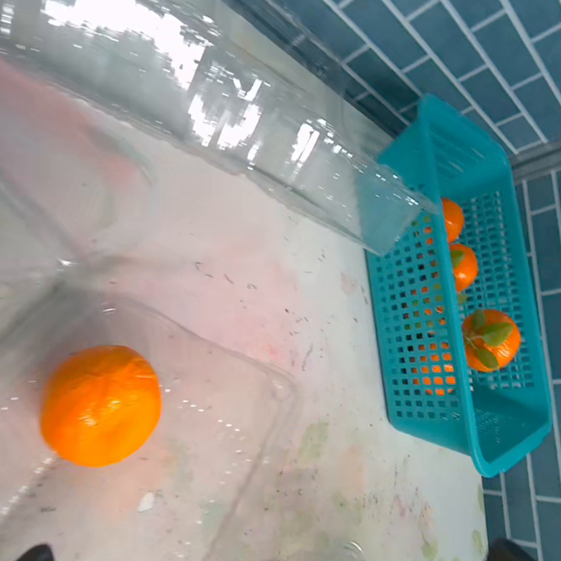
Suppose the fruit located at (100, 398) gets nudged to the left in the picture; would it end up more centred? no
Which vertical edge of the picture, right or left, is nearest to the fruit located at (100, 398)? left
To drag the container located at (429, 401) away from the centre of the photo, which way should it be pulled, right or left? right
